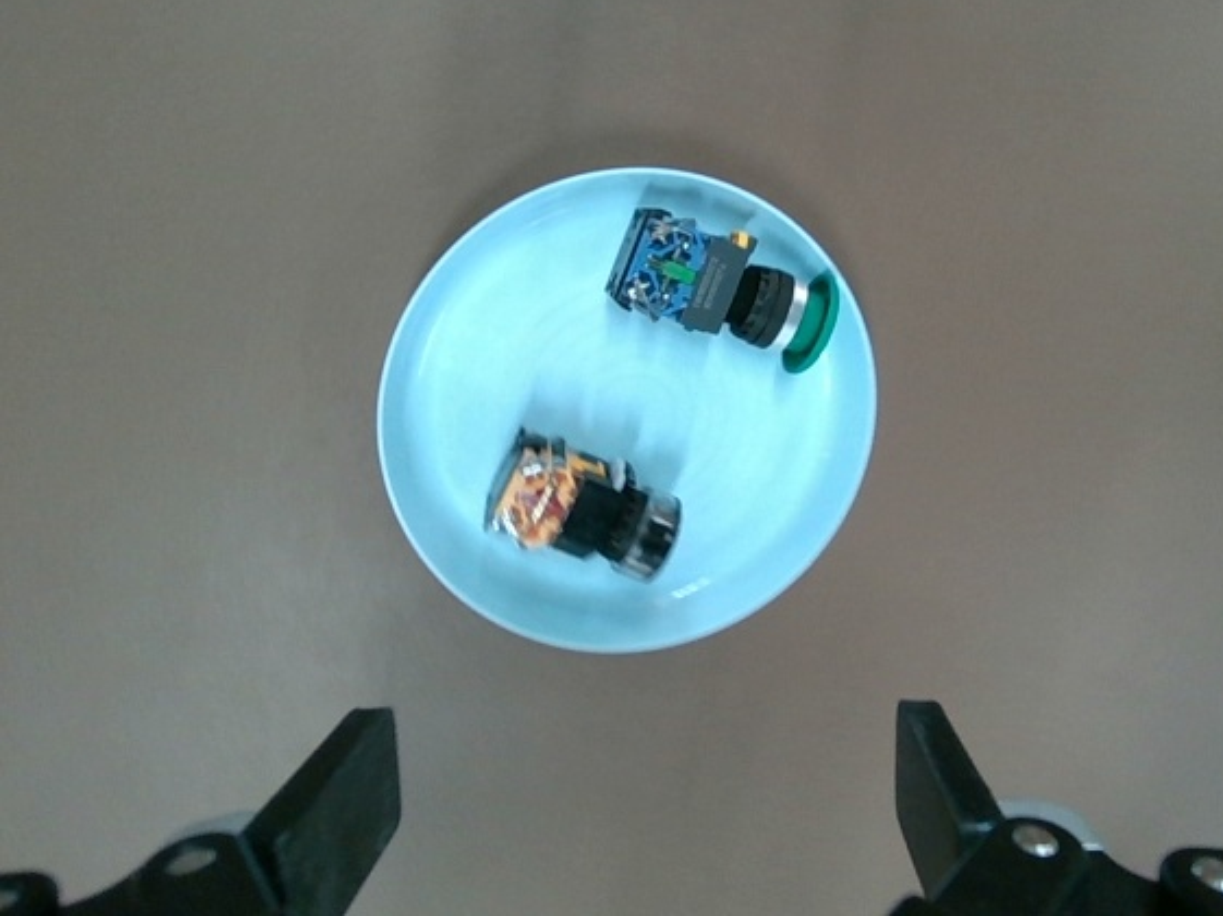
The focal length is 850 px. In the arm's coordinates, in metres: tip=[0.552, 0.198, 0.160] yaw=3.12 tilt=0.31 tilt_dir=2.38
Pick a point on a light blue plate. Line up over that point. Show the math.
Light blue plate: pixel (511, 339)
Spot straight below the gripper: (576, 455)
Offset right in the image ~ -0.019 m
Offset up in the image ~ 0.041 m
Image right, in the arm's axes = (cos(yaw), sin(yaw)) = (cos(3.12), sin(3.12)) = (-1.000, 0.022)
Image up, in the arm's axes = (-sin(yaw), cos(yaw)) = (-0.022, -1.000)
Move = offset right * image right + offset up * image up = -0.019 * (-1.000, 0.022) + 0.041 * (-0.022, -1.000) = (0.018, -0.041) m
Goal = tip + move = (0.552, 0.198) + (0.018, -0.041) = (0.570, 0.157) m
Length of the move = sqrt(0.018**2 + (-0.041)**2) = 0.045 m
Lined up already (within 0.02 m)? 0.045 >= 0.02, so no
